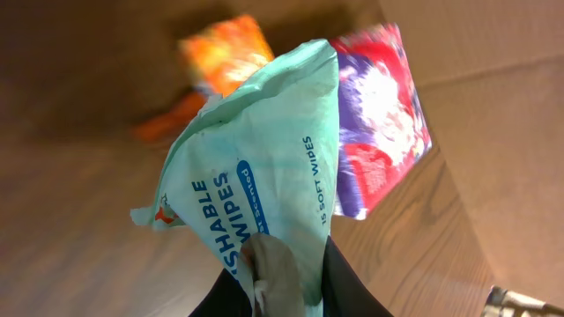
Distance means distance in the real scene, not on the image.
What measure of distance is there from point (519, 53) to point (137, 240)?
0.390 m

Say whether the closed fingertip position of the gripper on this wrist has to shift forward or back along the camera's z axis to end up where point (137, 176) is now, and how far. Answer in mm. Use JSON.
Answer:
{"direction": "forward", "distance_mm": 88}

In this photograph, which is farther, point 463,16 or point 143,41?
point 463,16

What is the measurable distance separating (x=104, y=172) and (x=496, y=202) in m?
0.483

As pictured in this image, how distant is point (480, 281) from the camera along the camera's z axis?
0.459 metres

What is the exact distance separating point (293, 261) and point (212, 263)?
15.9 cm

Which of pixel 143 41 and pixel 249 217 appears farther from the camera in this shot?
pixel 143 41

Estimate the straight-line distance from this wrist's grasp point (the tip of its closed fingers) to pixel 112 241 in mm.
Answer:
130

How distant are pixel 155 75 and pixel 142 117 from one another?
1.18 inches

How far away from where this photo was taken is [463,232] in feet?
1.410

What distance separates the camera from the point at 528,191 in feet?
1.228

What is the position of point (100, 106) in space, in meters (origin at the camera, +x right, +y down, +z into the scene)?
(-0.108, -0.031, 0.172)

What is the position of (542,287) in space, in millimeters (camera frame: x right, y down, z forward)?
(425, 210, 459)

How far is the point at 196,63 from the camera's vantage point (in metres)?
0.177

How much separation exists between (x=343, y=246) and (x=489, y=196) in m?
0.270

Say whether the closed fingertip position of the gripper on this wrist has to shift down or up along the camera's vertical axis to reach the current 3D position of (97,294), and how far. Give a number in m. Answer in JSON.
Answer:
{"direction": "down", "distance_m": 0.047}

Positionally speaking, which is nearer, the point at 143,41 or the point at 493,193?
the point at 143,41

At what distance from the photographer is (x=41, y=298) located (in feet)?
0.508

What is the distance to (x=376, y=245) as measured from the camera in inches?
12.34

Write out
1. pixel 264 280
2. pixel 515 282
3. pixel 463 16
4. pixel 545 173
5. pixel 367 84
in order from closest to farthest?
pixel 264 280 < pixel 367 84 < pixel 463 16 < pixel 545 173 < pixel 515 282

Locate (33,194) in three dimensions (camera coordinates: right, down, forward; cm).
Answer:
(-13.3, 2.0, 15.3)

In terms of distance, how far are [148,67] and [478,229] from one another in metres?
0.510

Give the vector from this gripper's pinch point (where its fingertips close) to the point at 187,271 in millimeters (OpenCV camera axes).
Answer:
(-64, 45, 104)

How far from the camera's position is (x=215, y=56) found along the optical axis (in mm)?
180

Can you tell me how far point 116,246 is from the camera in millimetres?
175

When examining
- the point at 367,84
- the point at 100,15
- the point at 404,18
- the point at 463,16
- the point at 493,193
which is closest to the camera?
the point at 100,15

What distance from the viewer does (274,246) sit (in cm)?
6.9
